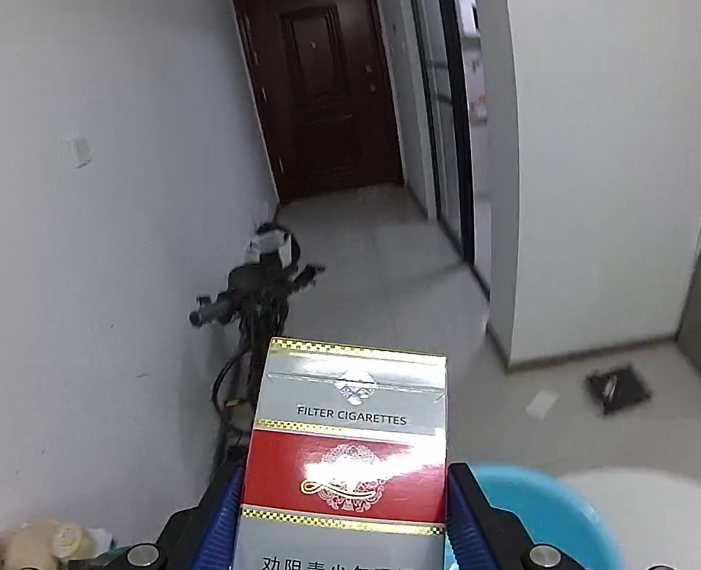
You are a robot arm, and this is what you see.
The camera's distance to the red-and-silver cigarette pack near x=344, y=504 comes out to 0.09 m.
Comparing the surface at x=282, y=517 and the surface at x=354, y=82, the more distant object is the surface at x=354, y=82.
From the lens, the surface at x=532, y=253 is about 1.36 m away.
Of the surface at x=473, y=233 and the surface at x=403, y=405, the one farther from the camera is the surface at x=473, y=233.
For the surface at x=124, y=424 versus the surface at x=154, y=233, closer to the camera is the surface at x=124, y=424.
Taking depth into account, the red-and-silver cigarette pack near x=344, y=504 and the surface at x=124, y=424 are 1.09 m apart.
